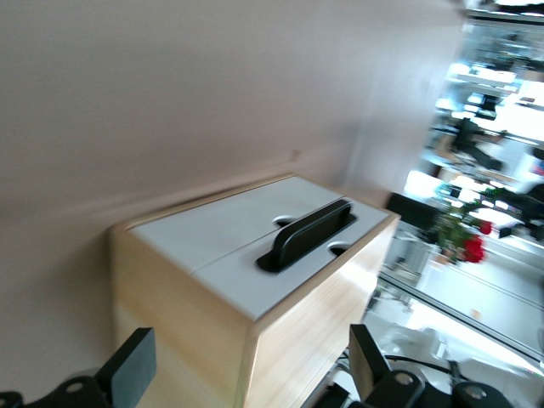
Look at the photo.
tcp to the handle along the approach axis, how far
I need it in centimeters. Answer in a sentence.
The fingertips would draw level with the handle after a forward move of 20.3 centimetres.

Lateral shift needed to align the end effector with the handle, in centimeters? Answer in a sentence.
Taken left-right from the claw, the handle is located 4.3 centimetres to the right.

